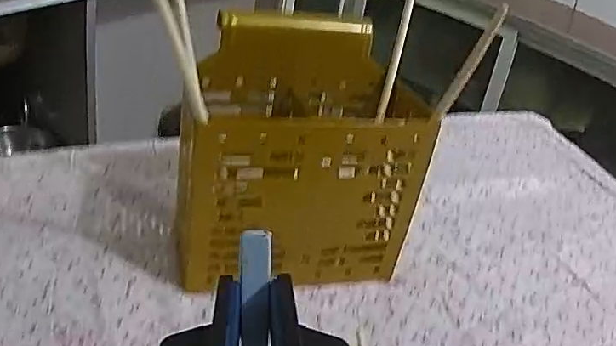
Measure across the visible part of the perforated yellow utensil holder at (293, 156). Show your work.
Real size ≈ 18.0 cm
Edges: (302, 283), (316, 16)
Size in pixels = √((316 - 302)² + (283 - 16)²) = 267 px
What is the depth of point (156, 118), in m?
1.326
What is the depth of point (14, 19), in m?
0.919
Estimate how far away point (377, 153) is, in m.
0.309
